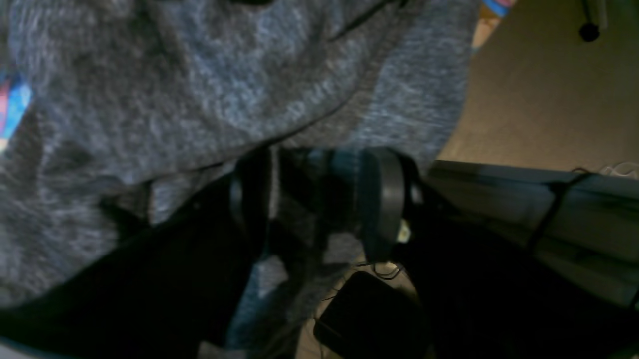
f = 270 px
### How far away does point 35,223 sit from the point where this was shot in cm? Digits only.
10.3

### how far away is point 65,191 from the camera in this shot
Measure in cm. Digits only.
10.0

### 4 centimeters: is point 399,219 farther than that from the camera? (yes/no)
Yes

